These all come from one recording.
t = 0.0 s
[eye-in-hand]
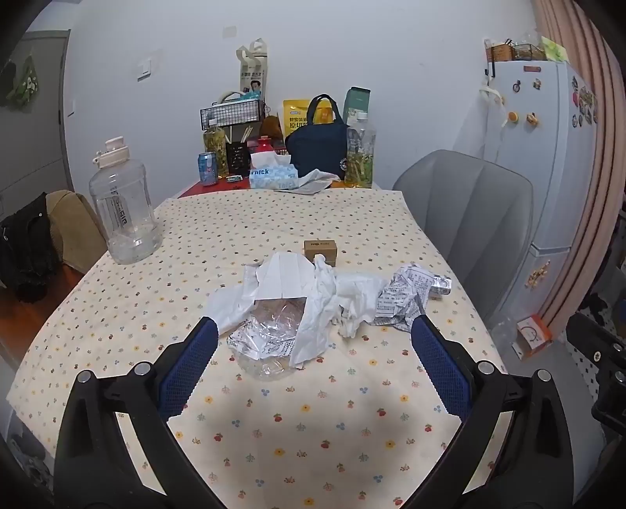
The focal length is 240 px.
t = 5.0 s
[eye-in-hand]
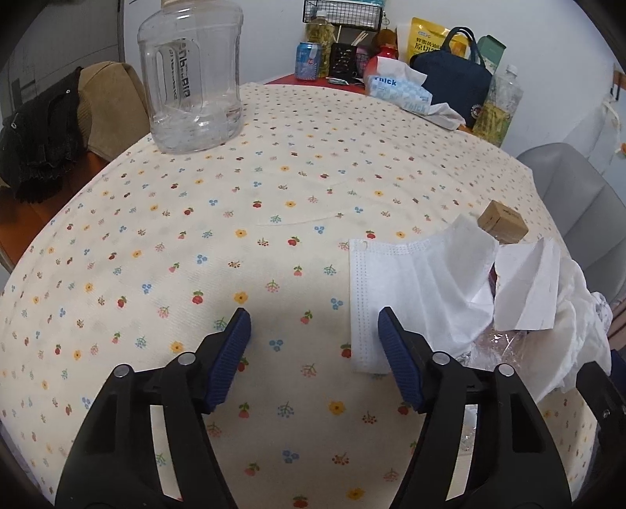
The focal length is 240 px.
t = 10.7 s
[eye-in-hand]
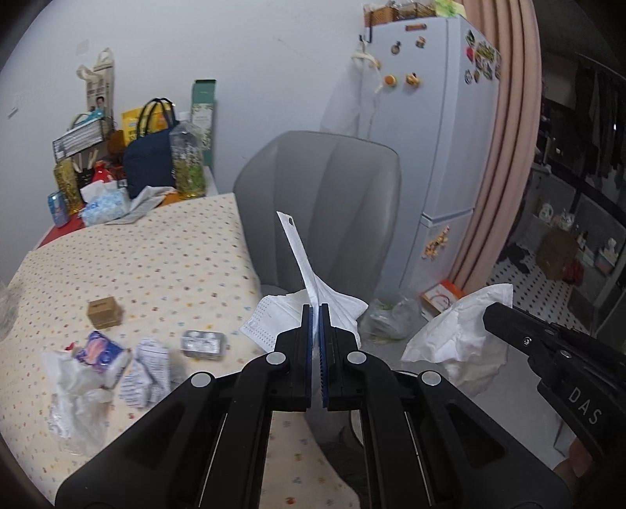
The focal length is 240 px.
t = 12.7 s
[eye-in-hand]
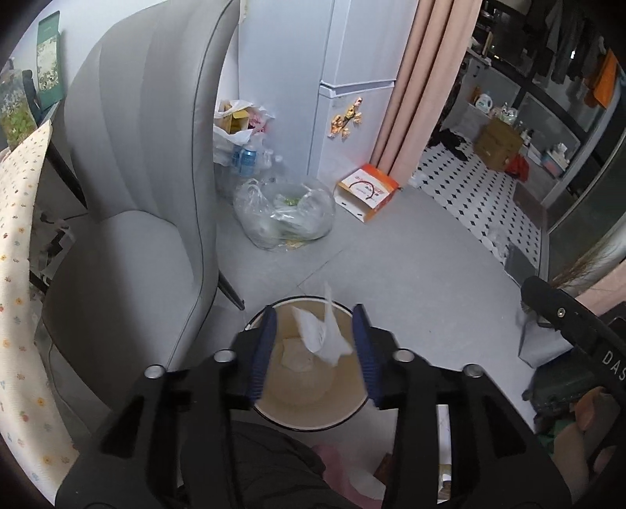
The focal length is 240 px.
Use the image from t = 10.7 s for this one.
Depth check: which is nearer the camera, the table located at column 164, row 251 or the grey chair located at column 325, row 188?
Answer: the table
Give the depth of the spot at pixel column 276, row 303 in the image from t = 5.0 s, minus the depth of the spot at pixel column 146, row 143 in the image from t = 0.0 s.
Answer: -0.808 meters
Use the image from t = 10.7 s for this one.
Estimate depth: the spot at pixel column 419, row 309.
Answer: 0.905 meters
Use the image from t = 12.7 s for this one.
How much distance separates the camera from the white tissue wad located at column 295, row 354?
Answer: 0.567 meters
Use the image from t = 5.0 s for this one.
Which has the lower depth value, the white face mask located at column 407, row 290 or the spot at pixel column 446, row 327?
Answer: the spot at pixel column 446, row 327
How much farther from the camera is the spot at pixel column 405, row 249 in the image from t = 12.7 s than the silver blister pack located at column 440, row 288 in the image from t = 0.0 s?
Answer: 0.766 meters
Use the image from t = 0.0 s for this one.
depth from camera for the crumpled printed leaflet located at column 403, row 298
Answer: 0.237 meters
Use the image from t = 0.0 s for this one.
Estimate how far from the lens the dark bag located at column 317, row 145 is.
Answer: 0.709 meters
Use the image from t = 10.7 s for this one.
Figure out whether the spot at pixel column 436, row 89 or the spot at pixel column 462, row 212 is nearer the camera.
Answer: the spot at pixel column 436, row 89
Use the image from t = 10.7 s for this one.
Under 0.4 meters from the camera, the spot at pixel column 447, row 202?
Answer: no
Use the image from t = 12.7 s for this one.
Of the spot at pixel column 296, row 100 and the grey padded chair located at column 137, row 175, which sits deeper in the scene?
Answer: the spot at pixel column 296, row 100
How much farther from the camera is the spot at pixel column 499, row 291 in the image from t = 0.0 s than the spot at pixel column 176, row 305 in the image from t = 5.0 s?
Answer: 0.323 meters
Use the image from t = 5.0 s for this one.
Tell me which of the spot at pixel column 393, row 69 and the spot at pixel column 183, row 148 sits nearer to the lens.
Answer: the spot at pixel column 183, row 148
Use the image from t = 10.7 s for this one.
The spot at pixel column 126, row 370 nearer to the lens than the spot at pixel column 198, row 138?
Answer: yes
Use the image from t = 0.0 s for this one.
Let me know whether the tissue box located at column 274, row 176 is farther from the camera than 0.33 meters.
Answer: yes
